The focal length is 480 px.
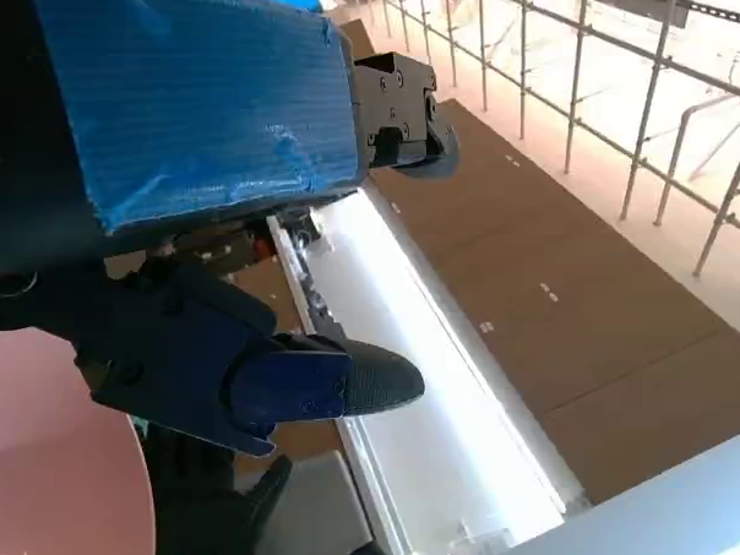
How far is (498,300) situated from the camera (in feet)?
7.010

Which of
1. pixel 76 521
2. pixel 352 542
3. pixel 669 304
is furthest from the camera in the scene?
pixel 669 304

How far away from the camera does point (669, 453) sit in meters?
1.599

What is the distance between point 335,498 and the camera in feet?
4.769

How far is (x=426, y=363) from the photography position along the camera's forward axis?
2.117m

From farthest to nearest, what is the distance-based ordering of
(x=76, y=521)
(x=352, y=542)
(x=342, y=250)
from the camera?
(x=342, y=250)
(x=352, y=542)
(x=76, y=521)

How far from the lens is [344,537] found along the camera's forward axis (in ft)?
4.531

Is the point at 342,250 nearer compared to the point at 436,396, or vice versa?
the point at 436,396

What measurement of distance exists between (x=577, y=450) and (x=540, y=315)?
57.6 cm

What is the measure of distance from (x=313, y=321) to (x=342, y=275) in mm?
393

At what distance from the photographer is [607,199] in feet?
9.398

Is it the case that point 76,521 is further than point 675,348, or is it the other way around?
point 675,348

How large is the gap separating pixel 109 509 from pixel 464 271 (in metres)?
2.069

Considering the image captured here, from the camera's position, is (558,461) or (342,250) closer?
(558,461)

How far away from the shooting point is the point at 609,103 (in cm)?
294.7

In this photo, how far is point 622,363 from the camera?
1.830 metres

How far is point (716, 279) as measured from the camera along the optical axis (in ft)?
7.702

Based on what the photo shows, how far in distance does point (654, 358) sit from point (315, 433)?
1.304 metres

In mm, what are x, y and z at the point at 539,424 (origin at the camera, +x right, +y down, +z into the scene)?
(623, 539, 1764)

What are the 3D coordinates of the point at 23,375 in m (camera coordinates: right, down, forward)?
(-0.215, 0.061, 0.294)

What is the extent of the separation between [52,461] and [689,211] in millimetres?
3053

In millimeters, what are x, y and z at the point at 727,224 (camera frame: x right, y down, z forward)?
(1867, -276, 2501)

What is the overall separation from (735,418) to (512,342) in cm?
77.6
